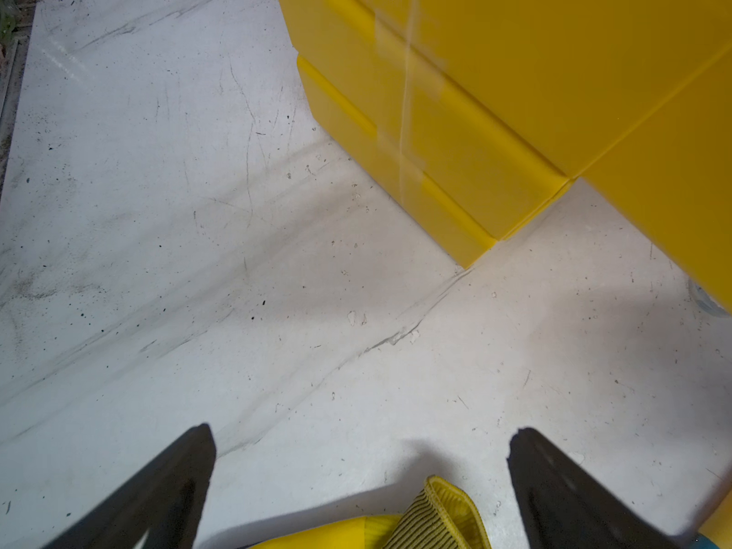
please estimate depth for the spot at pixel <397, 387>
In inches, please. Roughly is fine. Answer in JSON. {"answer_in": 10}
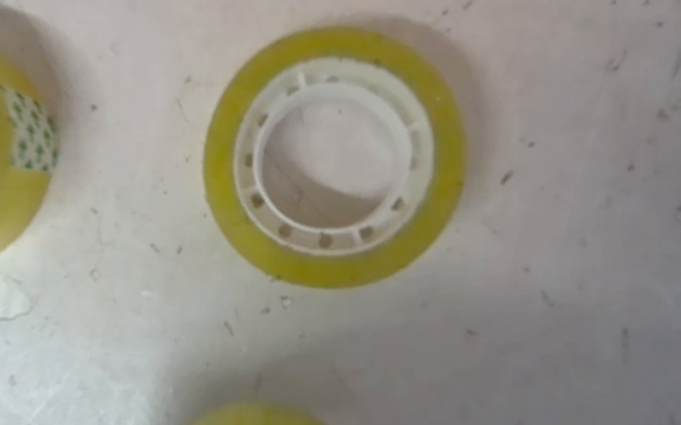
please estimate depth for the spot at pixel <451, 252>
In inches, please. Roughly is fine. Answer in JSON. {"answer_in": 5}
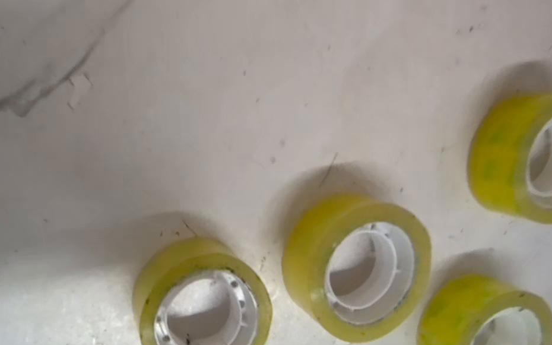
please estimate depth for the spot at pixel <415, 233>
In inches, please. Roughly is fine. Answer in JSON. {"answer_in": 6}
